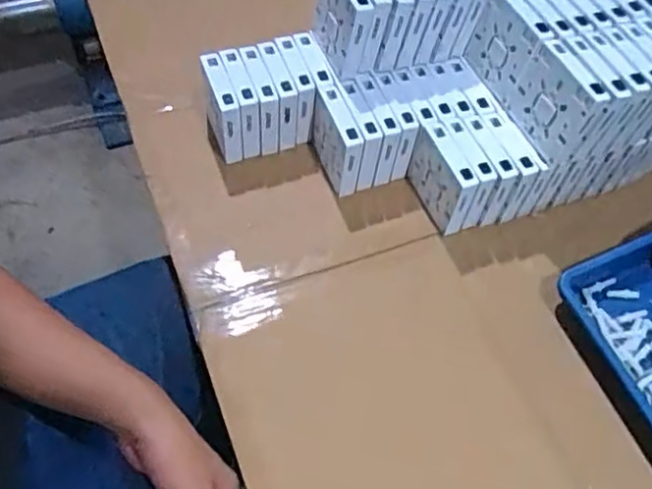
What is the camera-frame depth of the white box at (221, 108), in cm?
68.6
